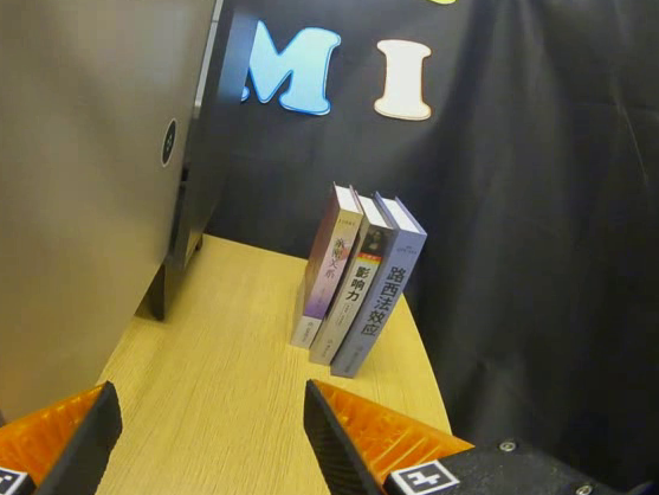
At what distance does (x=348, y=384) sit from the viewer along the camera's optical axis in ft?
1.603

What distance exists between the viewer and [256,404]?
0.393 metres

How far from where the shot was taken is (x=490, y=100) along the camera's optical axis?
0.942m

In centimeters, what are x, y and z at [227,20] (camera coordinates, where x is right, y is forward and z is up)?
(-8.5, 30.9, 25.7)

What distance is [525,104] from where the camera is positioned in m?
0.869

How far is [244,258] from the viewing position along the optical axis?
2.283ft

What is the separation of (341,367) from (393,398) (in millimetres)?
91

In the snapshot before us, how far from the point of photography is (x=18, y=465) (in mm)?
60

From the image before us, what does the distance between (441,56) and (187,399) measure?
1.112m

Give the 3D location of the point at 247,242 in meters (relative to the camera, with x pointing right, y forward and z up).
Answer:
(-0.198, 0.913, 0.014)

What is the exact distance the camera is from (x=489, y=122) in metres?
0.939

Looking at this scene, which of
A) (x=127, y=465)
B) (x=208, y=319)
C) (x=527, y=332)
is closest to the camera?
(x=127, y=465)

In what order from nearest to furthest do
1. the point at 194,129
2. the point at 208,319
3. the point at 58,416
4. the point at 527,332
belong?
the point at 58,416 → the point at 194,129 → the point at 208,319 → the point at 527,332

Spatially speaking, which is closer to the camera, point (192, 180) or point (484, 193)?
point (192, 180)

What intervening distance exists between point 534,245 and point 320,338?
64.0 centimetres

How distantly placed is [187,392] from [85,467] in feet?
1.043

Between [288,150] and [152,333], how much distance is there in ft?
1.986

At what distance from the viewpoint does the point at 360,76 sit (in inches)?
35.29

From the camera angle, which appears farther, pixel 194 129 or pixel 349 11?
pixel 349 11

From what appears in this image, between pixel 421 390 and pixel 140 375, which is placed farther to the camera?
pixel 421 390

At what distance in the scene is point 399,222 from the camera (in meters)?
0.429

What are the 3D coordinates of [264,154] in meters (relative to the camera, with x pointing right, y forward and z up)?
(-0.149, 0.870, 0.250)

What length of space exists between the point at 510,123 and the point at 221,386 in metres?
0.960
